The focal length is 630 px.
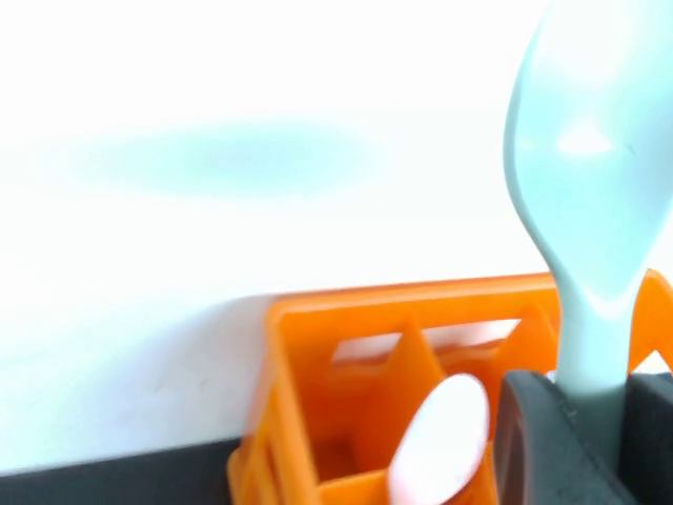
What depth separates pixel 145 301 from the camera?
284mm

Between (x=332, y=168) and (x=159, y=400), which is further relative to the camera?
(x=159, y=400)

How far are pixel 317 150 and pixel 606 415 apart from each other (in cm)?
16.3

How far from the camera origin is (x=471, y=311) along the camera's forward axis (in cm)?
31.1

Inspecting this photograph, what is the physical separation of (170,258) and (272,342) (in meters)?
0.056

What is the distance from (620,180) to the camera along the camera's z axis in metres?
0.110

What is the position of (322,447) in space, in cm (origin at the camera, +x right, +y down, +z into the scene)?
(-0.6, 10.7, 36.8)

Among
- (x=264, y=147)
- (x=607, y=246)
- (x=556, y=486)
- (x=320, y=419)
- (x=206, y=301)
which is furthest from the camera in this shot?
(x=320, y=419)

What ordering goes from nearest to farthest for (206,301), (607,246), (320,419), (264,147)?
(607,246) < (264,147) < (206,301) < (320,419)

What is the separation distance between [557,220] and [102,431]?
0.307 m

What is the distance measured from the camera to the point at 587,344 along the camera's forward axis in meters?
0.107

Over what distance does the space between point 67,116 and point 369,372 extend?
0.625 feet

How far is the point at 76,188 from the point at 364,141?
0.109 meters

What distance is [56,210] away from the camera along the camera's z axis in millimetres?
239

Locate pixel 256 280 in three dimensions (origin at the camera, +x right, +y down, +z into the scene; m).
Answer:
(-0.035, 0.009, 0.290)

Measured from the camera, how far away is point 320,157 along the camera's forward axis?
24.8 centimetres

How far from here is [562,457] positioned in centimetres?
8.2

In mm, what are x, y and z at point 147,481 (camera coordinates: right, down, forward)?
(-102, 122, 355)

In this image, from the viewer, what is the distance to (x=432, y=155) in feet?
0.855

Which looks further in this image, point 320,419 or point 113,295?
point 320,419

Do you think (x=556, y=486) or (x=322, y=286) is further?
(x=322, y=286)

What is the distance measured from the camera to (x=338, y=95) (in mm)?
230

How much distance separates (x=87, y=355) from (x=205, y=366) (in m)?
0.058
